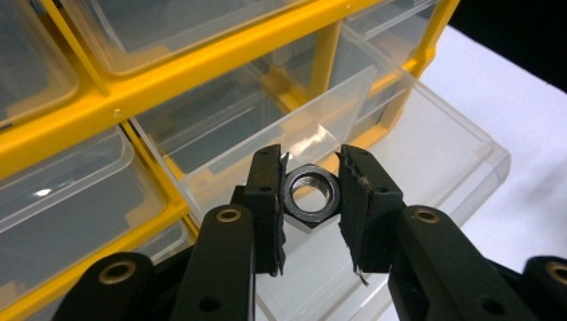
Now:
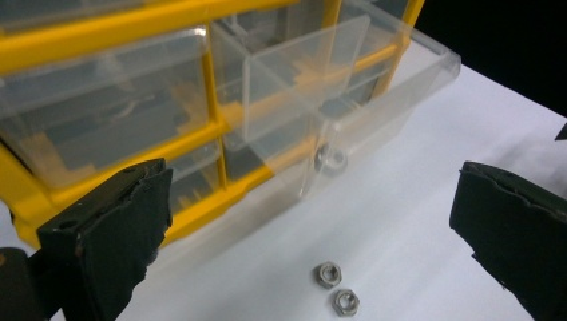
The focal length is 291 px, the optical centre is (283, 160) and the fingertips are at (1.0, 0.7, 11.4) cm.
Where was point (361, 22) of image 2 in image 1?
[365, 76]
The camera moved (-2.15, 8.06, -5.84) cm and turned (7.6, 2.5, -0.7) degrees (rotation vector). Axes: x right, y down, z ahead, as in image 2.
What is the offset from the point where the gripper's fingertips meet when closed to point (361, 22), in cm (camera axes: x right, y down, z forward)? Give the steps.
Same point in image 1: (365, 76)
Lens distortion: small
Corrected for the turn = (365, 76) rotated by (-7.6, -2.5, 0.7) degrees = (350, 118)
Parallax in y = 118 - 22 = 96 px
Pixels from centre = 118 - 160 = -42 px
Depth = (focal length * move down - pixels from centre * move ahead) / parallax = (291 * 8.06 - (-42) * (-5.84)) / 96 = (2345.46 - 245.28) / 96 = 2100.18 / 96 = 21.9 cm
Right of the camera = (x - centre x) * depth / focal length = (361 - 283) * 21.9 / 291 = 5.9 cm
Down from the camera = (y - centre y) * depth / focal length = (22 - 160) * 21.9 / 291 = -10.4 cm
From the fingertips = (right, down, depth) - fingertips = (5.9, -10.4, 21.9) - (1.0, 0.7, 11.4) = (4.9, -11.1, 10.5) cm
If I closed now, would that point be between the fingertips? no
